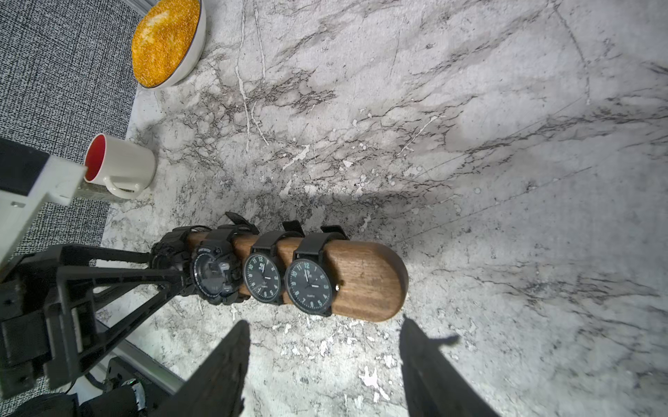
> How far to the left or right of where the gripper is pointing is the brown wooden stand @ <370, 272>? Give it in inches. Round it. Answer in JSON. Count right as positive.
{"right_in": 1}
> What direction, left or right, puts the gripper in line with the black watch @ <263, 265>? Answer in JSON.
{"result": "left"}
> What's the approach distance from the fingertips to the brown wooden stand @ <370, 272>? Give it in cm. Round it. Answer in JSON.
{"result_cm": 6}
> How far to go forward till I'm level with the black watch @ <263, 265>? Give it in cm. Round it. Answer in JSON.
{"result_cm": 9}
